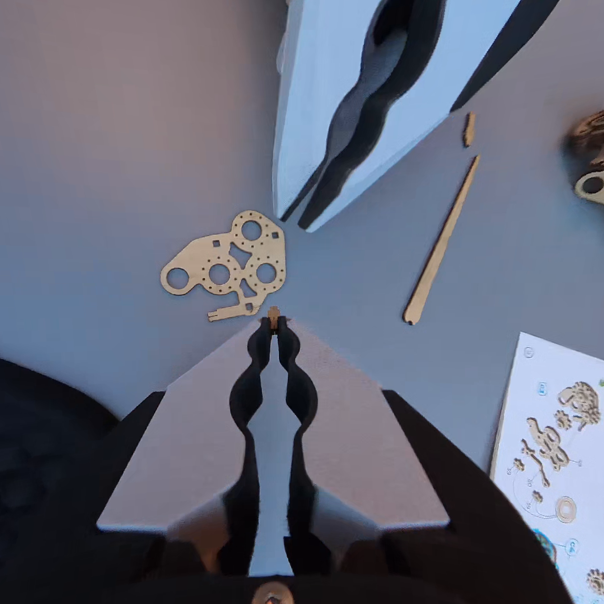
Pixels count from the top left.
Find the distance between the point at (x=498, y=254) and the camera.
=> 22.6 centimetres.
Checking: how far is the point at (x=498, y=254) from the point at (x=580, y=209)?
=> 6.5 centimetres.
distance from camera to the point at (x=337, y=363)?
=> 10.5 centimetres.
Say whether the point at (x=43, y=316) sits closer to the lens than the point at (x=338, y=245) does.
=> Yep.
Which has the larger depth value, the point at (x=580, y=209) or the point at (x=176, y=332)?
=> The point at (x=580, y=209).
